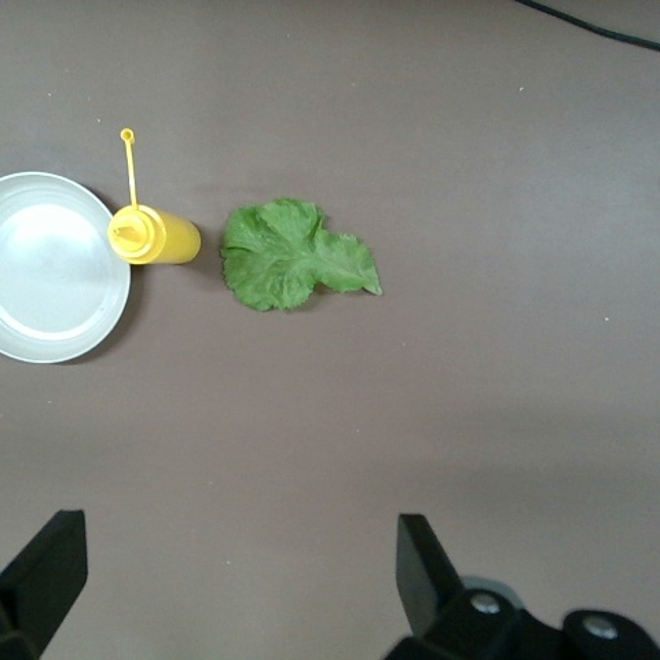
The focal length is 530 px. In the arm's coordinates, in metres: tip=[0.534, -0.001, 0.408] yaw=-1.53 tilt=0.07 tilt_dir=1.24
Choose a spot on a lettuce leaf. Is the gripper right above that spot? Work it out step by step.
Lettuce leaf: at (279, 250)
Spot straight below the gripper: (293, 353)
Error right in the picture ≈ -0.012 m
Error up in the picture ≈ 0.108 m
Picture right, in the arm's axes = (cos(yaw), sin(yaw)) = (cos(-1.53), sin(-1.53)) = (0.041, -0.999)
Picture up, in the arm's axes = (-sin(yaw), cos(yaw)) = (0.999, 0.041)
Move = error right × picture right + error up × picture up = -0.012 × (0.041, -0.999) + 0.108 × (0.999, 0.041) = (0.107, 0.016) m
Target = tip + move = (0.534, -0.001) + (0.107, 0.016) = (0.641, 0.015) m
Length of the move = √(0.107² + 0.016²) = 0.108 m
Lined up (within 0.02 m)? 0.108 ≥ 0.02, so no
